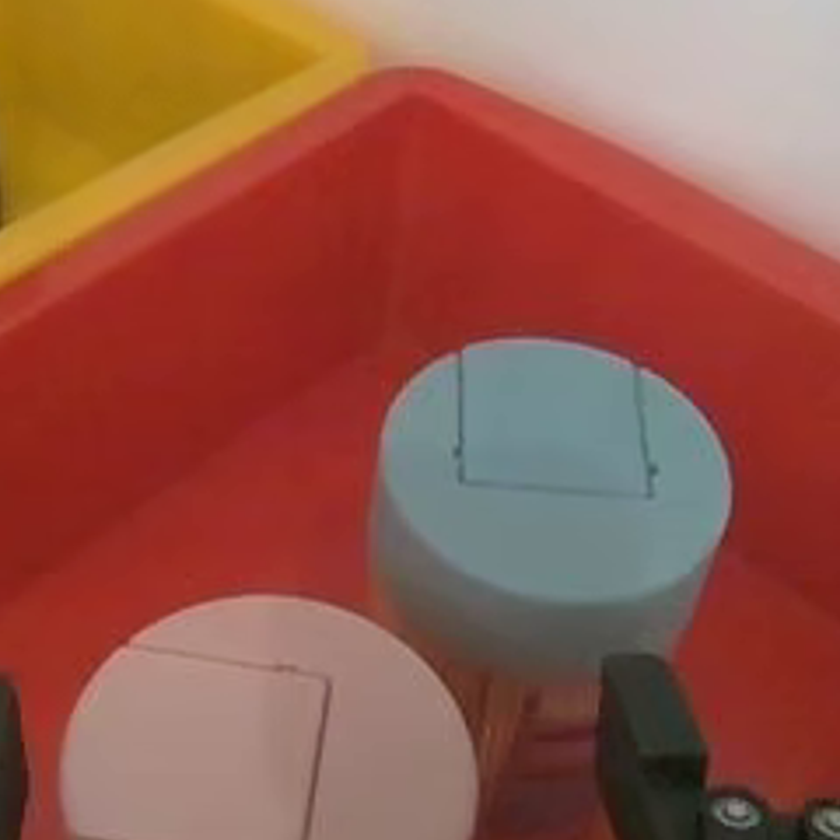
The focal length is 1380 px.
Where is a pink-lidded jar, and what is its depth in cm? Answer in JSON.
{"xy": [267, 792], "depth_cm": 15.7}
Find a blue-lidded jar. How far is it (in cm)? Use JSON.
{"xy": [551, 470], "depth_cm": 19.4}
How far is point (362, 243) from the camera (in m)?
0.299
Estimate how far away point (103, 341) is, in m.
0.252
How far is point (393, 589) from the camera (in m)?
0.198
